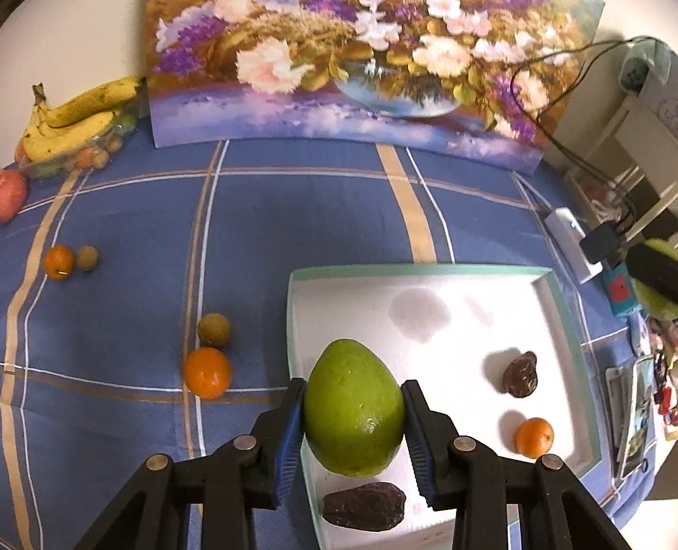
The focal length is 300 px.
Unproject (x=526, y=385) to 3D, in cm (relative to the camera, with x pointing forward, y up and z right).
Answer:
(20.4, -9.0, 15.9)

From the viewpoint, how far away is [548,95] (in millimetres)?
312

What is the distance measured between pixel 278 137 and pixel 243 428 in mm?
325

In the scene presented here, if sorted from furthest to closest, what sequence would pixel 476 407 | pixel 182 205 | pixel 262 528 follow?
pixel 182 205 → pixel 476 407 → pixel 262 528

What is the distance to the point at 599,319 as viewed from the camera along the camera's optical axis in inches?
11.89

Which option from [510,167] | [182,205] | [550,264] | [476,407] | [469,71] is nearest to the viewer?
[476,407]

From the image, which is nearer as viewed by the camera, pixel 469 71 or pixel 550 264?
pixel 469 71

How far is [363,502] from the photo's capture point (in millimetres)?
148

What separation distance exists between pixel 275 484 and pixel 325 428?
0.093ft

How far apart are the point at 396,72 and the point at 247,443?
38.3 cm

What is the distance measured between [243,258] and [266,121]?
0.625ft

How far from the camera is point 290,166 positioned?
1.044ft

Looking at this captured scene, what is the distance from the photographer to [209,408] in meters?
0.19

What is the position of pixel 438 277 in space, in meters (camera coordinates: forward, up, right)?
(0.262, -0.001, 0.090)

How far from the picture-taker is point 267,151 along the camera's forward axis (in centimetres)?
32.8

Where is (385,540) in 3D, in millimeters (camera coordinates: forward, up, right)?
(153, -193, 33)

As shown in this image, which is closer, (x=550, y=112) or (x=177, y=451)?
(x=177, y=451)

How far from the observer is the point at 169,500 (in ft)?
0.15

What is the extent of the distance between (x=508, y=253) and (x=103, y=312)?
42.7 cm

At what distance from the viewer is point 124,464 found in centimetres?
14.8

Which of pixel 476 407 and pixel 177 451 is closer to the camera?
pixel 177 451

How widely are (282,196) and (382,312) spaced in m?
0.15

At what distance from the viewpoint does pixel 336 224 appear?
282mm
